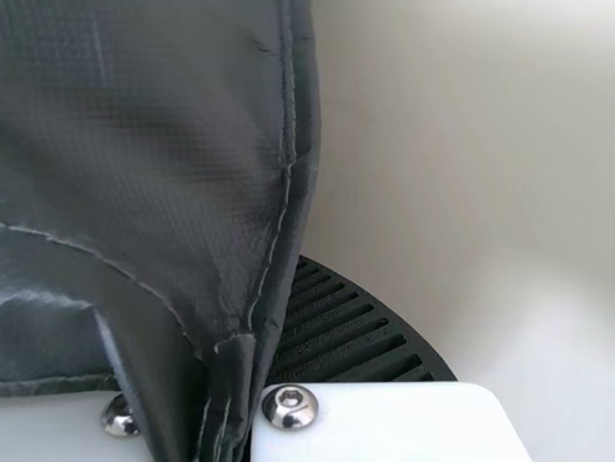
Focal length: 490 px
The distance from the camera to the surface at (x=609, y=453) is 13 cm.
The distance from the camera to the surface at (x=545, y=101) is 16 cm.
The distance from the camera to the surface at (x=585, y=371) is 14 cm.
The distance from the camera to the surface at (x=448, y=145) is 18 cm.
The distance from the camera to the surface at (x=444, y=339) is 17 cm.
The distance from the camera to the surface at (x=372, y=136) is 21 cm.
